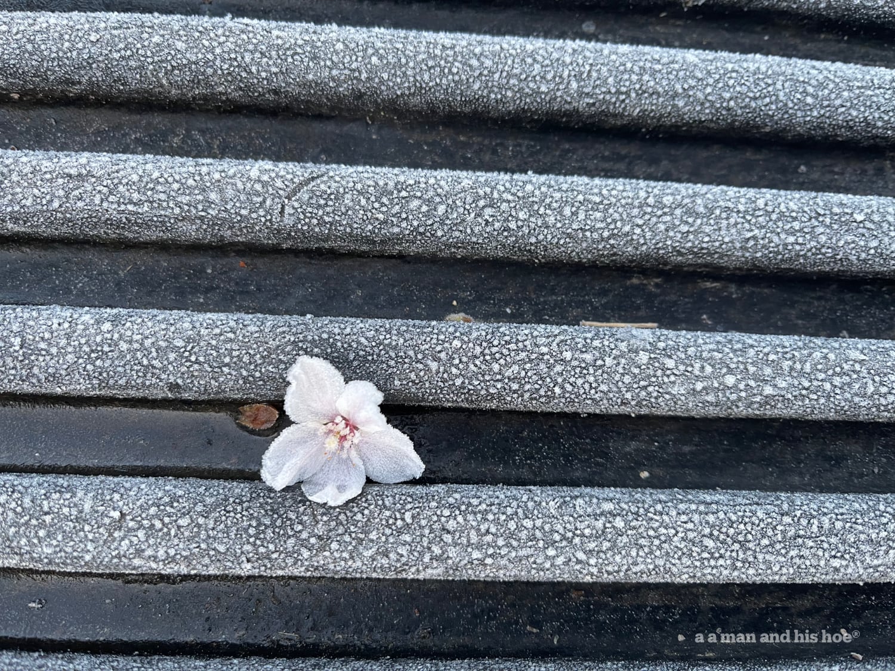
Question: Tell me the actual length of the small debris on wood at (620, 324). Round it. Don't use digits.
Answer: Two centimetres.

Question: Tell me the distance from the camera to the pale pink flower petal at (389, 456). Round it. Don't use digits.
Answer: Twelve centimetres.

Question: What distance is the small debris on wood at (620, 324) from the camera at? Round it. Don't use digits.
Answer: Thirteen centimetres.

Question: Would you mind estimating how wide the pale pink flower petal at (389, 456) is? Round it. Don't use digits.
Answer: One centimetre.

